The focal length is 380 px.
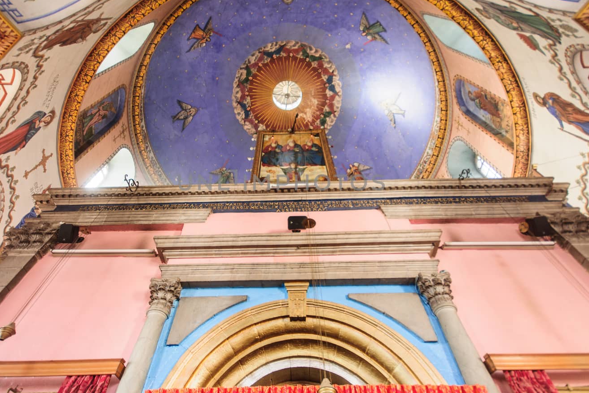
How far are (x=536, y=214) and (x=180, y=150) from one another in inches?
426

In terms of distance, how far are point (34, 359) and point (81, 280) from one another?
1513 mm

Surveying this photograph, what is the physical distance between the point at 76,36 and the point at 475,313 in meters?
9.35

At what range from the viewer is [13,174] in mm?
8387

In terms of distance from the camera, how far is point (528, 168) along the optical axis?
9.50 meters

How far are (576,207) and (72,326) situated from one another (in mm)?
9632

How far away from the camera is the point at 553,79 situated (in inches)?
327

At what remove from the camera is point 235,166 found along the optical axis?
46.7 feet

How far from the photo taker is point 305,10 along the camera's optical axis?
12808 millimetres

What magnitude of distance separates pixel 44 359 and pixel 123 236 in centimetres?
278

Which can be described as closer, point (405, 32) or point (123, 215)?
point (123, 215)

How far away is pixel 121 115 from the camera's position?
39.4 feet

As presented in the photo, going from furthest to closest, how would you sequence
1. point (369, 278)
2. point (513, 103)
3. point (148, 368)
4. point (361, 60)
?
point (361, 60) → point (513, 103) → point (369, 278) → point (148, 368)

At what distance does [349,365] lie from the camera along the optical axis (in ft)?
18.3

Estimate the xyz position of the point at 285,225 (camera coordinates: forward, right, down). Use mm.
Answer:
(7648, -191, 578)

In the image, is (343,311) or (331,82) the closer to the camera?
(343,311)

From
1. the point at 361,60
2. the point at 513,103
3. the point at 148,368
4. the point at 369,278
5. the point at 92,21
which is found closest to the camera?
the point at 148,368

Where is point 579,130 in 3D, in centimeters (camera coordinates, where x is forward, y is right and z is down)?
(844, 617, -143)

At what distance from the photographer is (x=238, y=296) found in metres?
6.16

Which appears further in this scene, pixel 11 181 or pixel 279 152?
pixel 279 152

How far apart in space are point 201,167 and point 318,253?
8376 mm

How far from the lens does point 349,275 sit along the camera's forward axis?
6.37m

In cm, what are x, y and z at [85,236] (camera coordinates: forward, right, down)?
(759, -424, 80)
